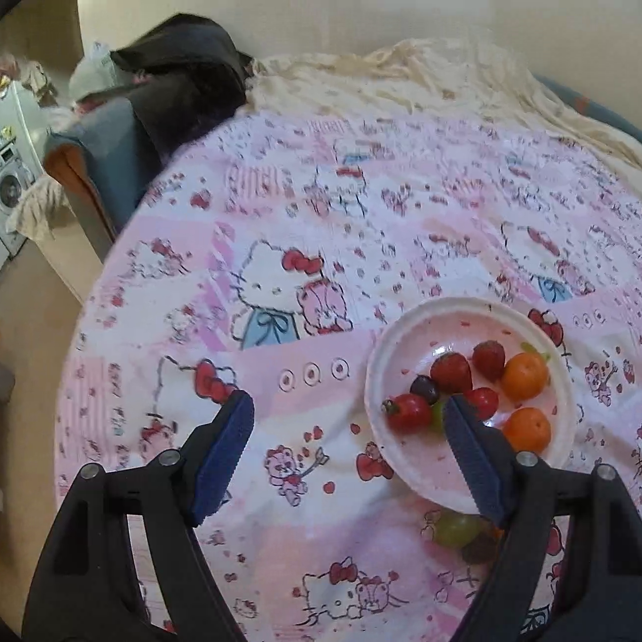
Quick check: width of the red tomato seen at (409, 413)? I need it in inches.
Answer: 1.4
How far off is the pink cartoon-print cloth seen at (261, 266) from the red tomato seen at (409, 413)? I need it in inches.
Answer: 8.1
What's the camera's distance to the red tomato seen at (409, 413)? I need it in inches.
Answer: 8.4
